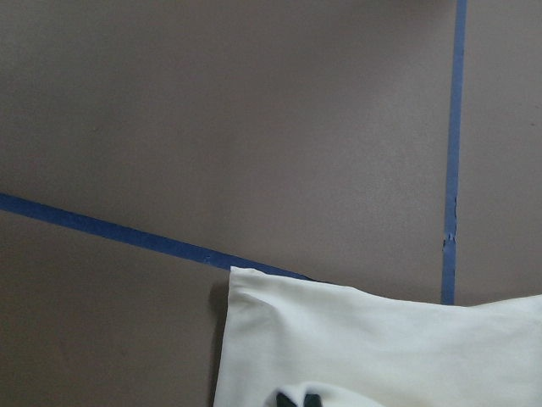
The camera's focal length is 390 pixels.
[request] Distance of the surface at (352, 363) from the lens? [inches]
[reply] Around 9.3 inches
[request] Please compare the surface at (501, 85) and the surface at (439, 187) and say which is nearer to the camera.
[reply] The surface at (439, 187)
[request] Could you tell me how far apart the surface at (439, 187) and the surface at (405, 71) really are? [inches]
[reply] Around 4.2 inches
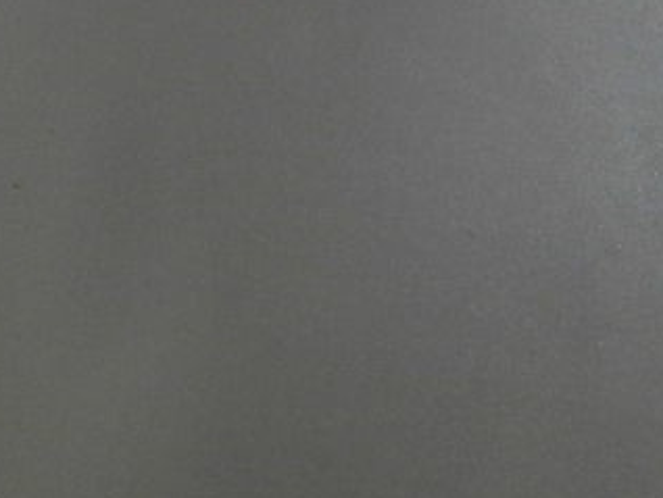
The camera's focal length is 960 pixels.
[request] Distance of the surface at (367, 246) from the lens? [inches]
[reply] Around 12.6 inches
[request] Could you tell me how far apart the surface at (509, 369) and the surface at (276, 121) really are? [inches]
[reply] Around 4.5 inches
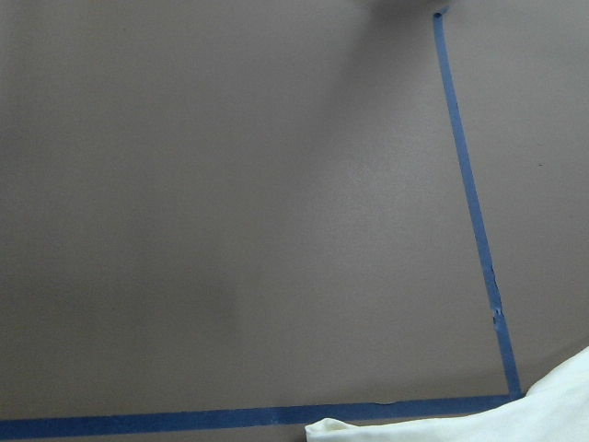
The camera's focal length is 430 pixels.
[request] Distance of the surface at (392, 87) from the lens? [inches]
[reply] Around 14.4 inches
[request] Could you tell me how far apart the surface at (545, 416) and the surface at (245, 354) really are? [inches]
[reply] Around 8.0 inches
